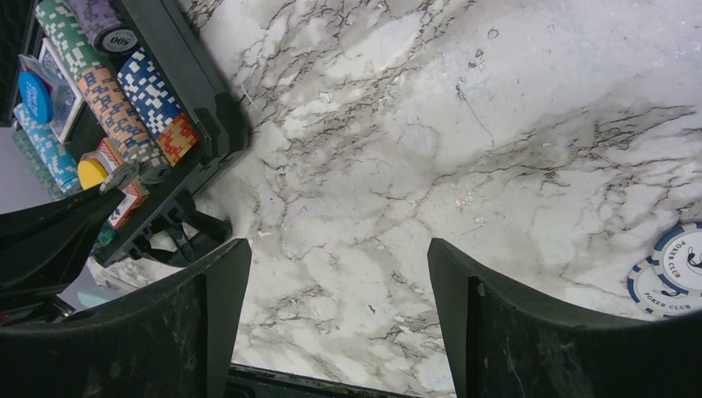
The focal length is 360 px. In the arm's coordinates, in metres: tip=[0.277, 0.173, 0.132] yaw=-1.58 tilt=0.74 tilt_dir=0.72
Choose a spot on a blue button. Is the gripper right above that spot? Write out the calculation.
Blue button: pixel (35, 95)
Where the gripper would land: (436, 176)
Gap right in the image: about -0.370 m
Gap up in the image: about 0.052 m
Image right, in the arm's axes = (cos(yaw), sin(yaw)) = (cos(-1.58), sin(-1.58)) = (-0.009, -1.000)
Image up, in the arm's axes = (-sin(yaw), cos(yaw)) = (1.000, -0.009)
Move = gap right * image right + gap up * image up = -0.370 * (-0.009, -1.000) + 0.052 * (1.000, -0.009) = (0.055, 0.370) m
New position = tip + move = (0.277, 0.173) + (0.055, 0.370) = (0.332, 0.543) m
Distance to move = sqrt(0.055^2 + 0.370^2) = 0.374 m
Lined up (within 0.02 m)? 0.374 >= 0.02, so no
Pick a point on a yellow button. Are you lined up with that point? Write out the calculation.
Yellow button: pixel (91, 170)
Where the gripper would land: (436, 176)
Gap right in the image: about -0.304 m
Gap up in the image: about -0.014 m
Image right, in the arm's axes = (cos(yaw), sin(yaw)) = (cos(-1.58), sin(-1.58)) = (-0.009, -1.000)
Image up, in the arm's axes = (-sin(yaw), cos(yaw)) = (1.000, -0.009)
Move = gap right * image right + gap up * image up = -0.304 * (-0.009, -1.000) + (-0.014) * (1.000, -0.009) = (-0.011, 0.304) m
New position = tip + move = (0.277, 0.173) + (-0.011, 0.304) = (0.266, 0.477) m
Distance to move = sqrt((-0.011)^2 + 0.304^2) = 0.304 m
Lined up (within 0.02 m)? 0.304 >= 0.02, so no
